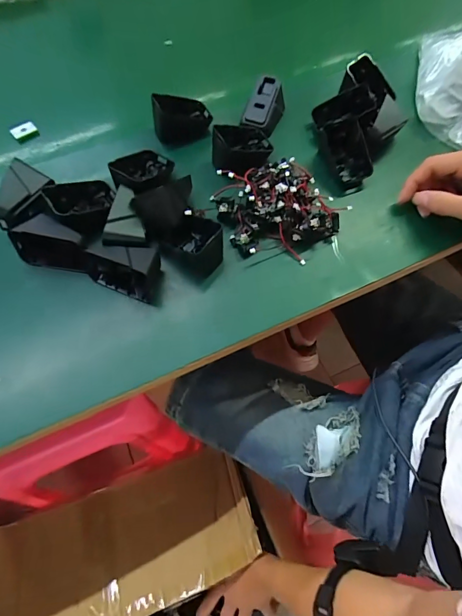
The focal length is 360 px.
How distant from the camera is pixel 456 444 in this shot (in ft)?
1.14

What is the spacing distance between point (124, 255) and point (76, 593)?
19.65 inches

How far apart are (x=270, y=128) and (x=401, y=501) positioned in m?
0.46

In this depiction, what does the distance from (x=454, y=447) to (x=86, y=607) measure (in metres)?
0.52

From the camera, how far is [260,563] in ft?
1.50

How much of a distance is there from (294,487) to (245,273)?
0.814 feet

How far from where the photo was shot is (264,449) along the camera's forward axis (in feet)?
1.41

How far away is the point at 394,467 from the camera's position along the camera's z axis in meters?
0.40

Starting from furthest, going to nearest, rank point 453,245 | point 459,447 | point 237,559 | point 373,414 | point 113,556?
point 113,556
point 237,559
point 373,414
point 453,245
point 459,447

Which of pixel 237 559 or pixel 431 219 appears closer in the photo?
pixel 431 219

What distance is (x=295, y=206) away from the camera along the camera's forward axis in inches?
14.26

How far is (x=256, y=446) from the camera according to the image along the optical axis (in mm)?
433

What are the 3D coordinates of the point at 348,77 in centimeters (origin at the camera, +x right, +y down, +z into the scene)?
(14.3, -28.0, 44.3)

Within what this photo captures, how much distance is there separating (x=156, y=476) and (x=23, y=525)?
20.8 cm

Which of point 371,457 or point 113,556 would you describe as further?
point 113,556

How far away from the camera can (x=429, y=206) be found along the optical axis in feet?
1.24

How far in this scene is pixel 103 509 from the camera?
1.864 feet

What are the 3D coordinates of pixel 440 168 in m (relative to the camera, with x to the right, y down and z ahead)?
(0.212, -0.141, 0.368)

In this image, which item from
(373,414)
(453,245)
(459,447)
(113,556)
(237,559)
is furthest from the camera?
(113,556)

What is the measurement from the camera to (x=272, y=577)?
425 millimetres

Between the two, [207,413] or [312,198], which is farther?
[207,413]

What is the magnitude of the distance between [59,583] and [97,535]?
0.235 feet

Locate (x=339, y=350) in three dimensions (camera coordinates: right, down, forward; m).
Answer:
(0.327, 0.127, 1.096)
